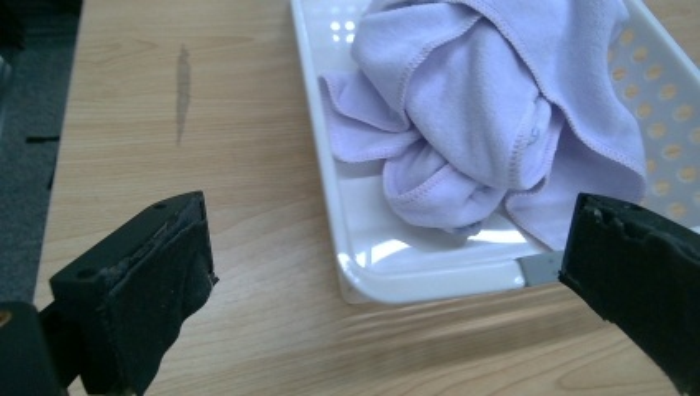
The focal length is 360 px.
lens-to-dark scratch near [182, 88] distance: 252 mm
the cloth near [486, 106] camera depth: 185 mm
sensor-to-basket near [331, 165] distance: 143 mm
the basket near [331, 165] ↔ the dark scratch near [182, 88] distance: 168 mm
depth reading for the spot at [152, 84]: 250 mm
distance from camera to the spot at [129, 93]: 245 mm
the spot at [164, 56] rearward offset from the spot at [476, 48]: 63 mm
